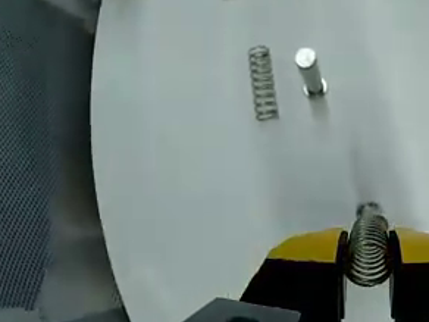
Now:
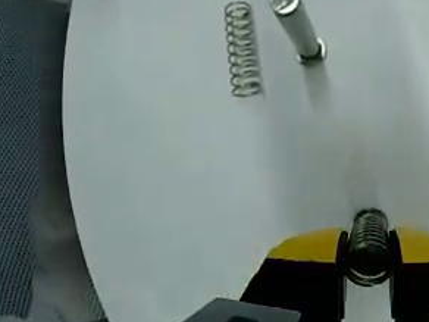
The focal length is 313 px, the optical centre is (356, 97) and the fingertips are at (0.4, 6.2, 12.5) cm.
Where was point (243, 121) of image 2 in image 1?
[258, 142]
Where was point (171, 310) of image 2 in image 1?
[180, 299]
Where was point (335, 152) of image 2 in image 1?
[333, 165]
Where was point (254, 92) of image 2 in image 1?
[270, 117]
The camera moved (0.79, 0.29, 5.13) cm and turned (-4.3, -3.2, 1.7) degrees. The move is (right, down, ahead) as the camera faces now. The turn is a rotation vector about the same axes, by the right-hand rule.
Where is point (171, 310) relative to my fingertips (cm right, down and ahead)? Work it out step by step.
Match in image 1: (180, 299)
Lens distortion: too large to triangulate
Depth by eye ≈ 13.3 cm
Right of the camera ≈ -11.4 cm
Down from the camera ≈ 13.2 cm
From the fingertips = (right, down, depth) − fingertips = (-11.4, 13.2, 13.3) − (0.4, 6.2, 12.5) = (-11.8, 7.0, 0.8) cm
Would closing now pinch that exact spot? no
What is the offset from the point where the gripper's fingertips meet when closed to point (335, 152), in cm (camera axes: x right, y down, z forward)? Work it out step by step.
Match in image 1: (333, 165)
Lens distortion: small
Corrected for the turn = (333, 165) rotated by (4.3, 3.2, -1.7) degrees = (352, 141)
Parallax in x = 352 − 335 = 17 px
Pixels from centre = 352 − 356 = -4 px
Depth = (focal length × move right − pixels from centre × move ahead) ÷ parallax = (313 × 0.79 − (-4) × 5.13) ÷ 17 = (247.27 − (-20.52)) ÷ 17 = 267.79 ÷ 17 = 15.8 cm
Right of the camera = (x − centre x) × depth ÷ focal length = (335 − 356) × 15.8 ÷ 313 = -1.1 cm
Down from the camera = (y − centre y) × depth ÷ focal length = (152 − 97) × 15.8 ÷ 313 = 2.8 cm
From the fingertips = (right, down, depth) − fingertips = (-1.1, 2.8, 15.8) − (0.4, 6.2, 12.5) = (-1.5, -3.4, 3.3) cm
Would closing now pinch that exact spot? no
